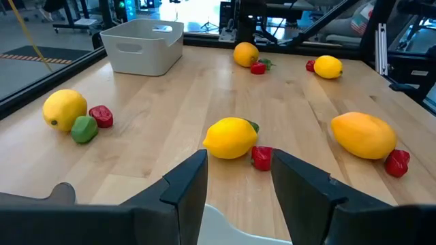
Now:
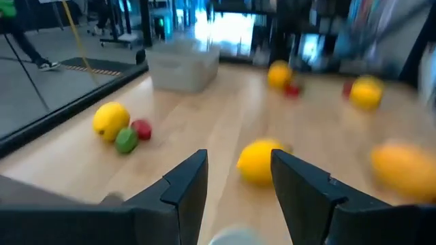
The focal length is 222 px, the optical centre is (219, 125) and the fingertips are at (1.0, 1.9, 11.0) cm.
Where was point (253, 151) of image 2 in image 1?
[221, 129]
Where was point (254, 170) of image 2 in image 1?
[222, 147]
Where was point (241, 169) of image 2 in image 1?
[208, 146]
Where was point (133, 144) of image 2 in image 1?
[92, 133]
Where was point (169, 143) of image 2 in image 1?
[132, 129]
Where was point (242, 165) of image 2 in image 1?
[209, 142]
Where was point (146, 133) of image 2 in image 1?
[106, 120]
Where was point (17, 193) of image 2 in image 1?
out of view
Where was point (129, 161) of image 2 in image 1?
[88, 151]
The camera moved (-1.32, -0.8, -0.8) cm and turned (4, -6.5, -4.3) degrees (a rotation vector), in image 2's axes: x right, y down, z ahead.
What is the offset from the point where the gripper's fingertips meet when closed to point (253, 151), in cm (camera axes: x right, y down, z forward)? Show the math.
In image 1: (221, 129)
Lens distortion: small
With the camera's turn undone = (221, 129) rotated by (-4, 6.5, 4.3) degrees = (245, 146)
Shift in x = 245 - 253 = -8 px, too small to triangulate
Depth ≈ 27.1 cm
Right of the camera = (x - centre x) * depth / focal length = (253 - 219) * 27.1 / 222 = 4.2 cm
Down from the camera = (y - centre y) * depth / focal length = (151 - 125) * 27.1 / 222 = 3.2 cm
Offset = (right, down, depth) - fingertips = (4.2, 3.2, 27.1) - (1.0, 1.9, 11.0) = (3.2, 1.3, 16.1) cm
Between the fingers? no
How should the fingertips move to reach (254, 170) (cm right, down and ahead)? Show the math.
In image 1: (222, 147)
Lens distortion: small
With the camera's turn undone = (222, 147) rotated by (-4, 6.5, 4.3) degrees = (245, 164)
Shift in x = 245 - 254 = -9 px, too small to triangulate
Depth ≈ 26.4 cm
Right of the camera = (x - centre x) * depth / focal length = (254 - 219) * 26.4 / 222 = 4.2 cm
Down from the camera = (y - centre y) * depth / focal length = (170 - 125) * 26.4 / 222 = 5.4 cm
Offset = (right, down, depth) - fingertips = (4.2, 5.4, 26.4) - (1.0, 1.9, 11.0) = (3.2, 3.5, 15.4) cm
Between the fingers? no
